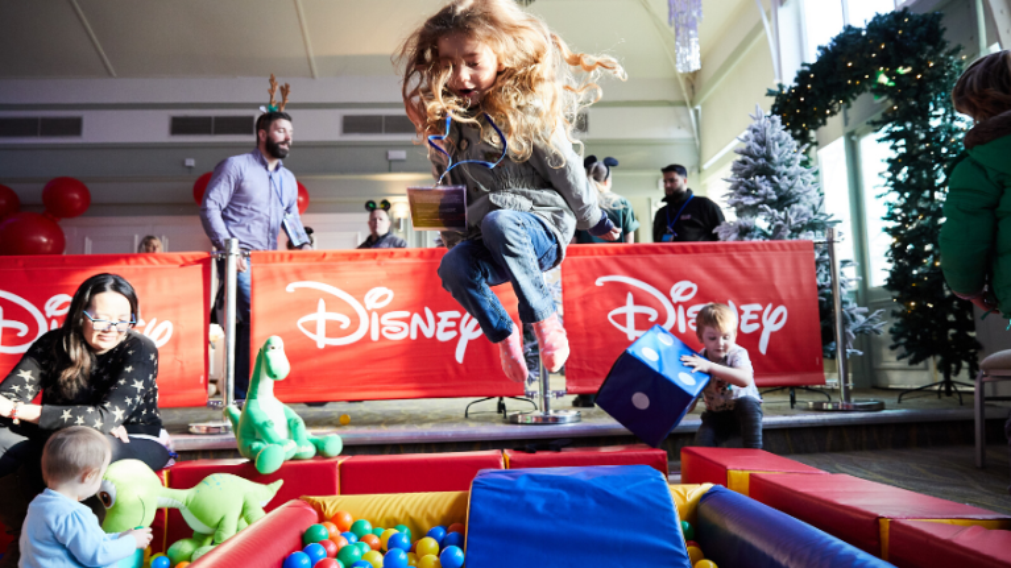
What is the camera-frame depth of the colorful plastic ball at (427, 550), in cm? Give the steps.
Edges: (428, 536), (428, 567)
Actual size across the view ≈ 10.0 cm
Size in pixels = 567 - 536 = 31 px
Focal length ≈ 680 px
Distance = focal length * actual size / size in pixels = 680 * 10.0 / 31 = 219.4 cm
